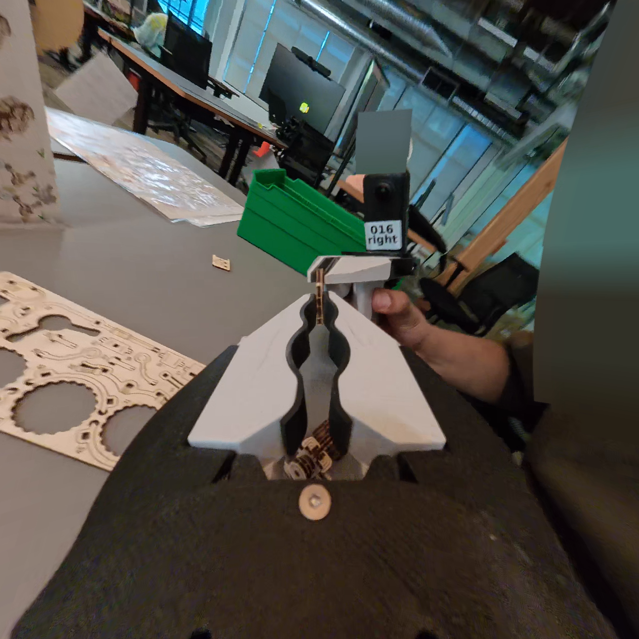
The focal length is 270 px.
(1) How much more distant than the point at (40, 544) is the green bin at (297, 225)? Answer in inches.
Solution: 12.1 in
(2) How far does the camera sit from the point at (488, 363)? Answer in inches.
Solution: 13.8 in
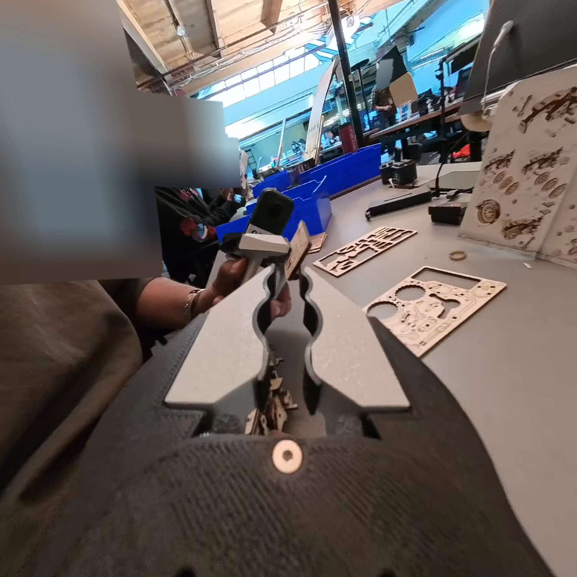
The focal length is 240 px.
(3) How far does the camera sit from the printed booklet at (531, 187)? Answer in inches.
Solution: 9.8 in
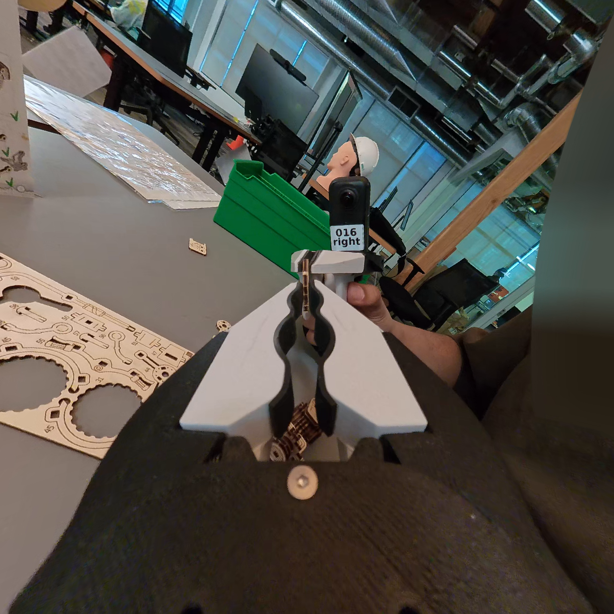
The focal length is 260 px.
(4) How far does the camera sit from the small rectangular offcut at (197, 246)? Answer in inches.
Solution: 13.3 in
